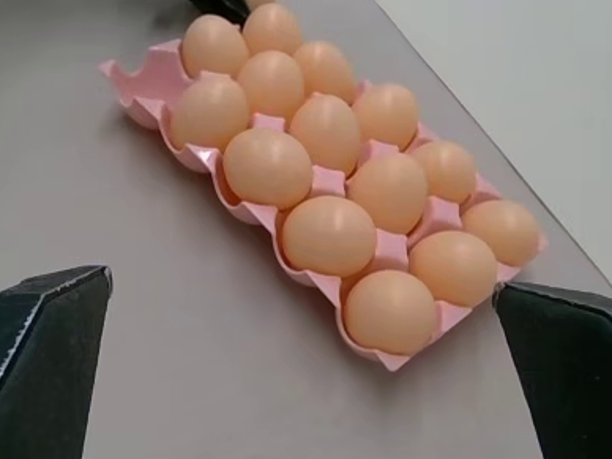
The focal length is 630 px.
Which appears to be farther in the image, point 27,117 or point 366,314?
point 27,117

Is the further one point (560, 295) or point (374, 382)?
point (374, 382)

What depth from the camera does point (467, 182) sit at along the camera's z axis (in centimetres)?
34.4

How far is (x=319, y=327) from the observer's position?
0.29m

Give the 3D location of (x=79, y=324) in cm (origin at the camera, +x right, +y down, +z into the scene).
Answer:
(-3.2, 1.3, 8.4)

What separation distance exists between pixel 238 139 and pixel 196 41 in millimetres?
87

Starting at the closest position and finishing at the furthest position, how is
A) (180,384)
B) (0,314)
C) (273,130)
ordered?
(0,314) → (180,384) → (273,130)

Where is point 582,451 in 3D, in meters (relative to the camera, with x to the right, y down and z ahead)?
(0.035, 0.028, 0.080)

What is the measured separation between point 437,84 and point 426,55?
3.7cm

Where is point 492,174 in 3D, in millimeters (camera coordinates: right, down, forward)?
(121, -36, 416)

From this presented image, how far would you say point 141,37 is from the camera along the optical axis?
420mm

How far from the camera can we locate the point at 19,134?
32.9cm

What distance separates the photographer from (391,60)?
480 millimetres

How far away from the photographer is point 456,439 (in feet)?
0.88

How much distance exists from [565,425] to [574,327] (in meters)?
0.01

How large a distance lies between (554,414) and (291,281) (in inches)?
8.96

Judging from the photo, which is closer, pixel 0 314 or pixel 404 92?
pixel 0 314

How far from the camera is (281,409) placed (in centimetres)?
25.7

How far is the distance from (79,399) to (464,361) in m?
0.25

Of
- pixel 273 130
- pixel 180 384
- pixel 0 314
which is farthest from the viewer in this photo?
pixel 273 130

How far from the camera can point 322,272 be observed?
0.925 ft

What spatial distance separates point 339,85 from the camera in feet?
1.23

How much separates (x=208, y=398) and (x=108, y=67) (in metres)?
0.20
